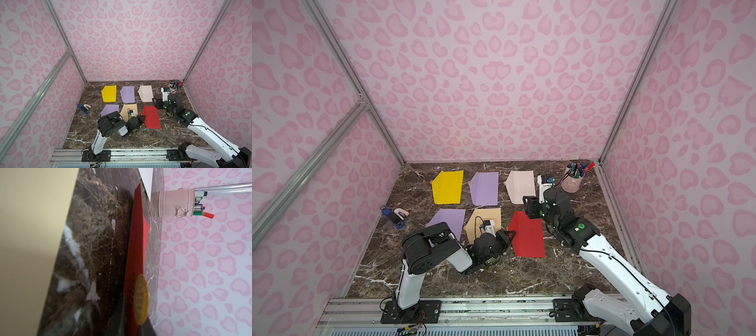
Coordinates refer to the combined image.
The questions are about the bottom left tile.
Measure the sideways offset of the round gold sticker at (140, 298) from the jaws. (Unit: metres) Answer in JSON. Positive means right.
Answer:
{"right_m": 0.006}
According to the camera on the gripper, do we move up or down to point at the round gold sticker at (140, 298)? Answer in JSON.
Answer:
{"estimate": "up"}
